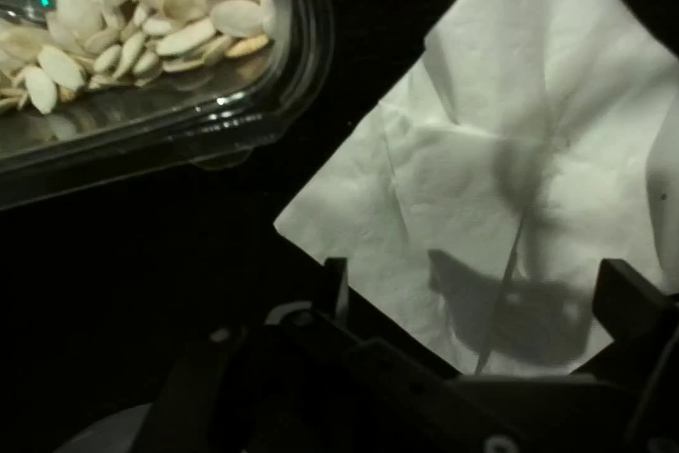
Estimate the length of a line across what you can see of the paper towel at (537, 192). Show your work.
Real size ≈ 16.4 cm
Edges: (416, 340), (660, 42)
Size in pixels = √((660 − 416)² + (340 − 42)²) = 385 px
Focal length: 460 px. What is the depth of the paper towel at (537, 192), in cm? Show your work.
Distance from the camera = focal length × real size / size in pixels = 460 × 16.4 / 385 = 19.6 cm
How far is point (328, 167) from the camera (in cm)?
19.8
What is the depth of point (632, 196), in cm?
19.2
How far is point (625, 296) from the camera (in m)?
0.14
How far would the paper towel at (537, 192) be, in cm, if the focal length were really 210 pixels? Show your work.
Distance from the camera = focal length × real size / size in pixels = 210 × 16.4 / 385 = 8.9 cm
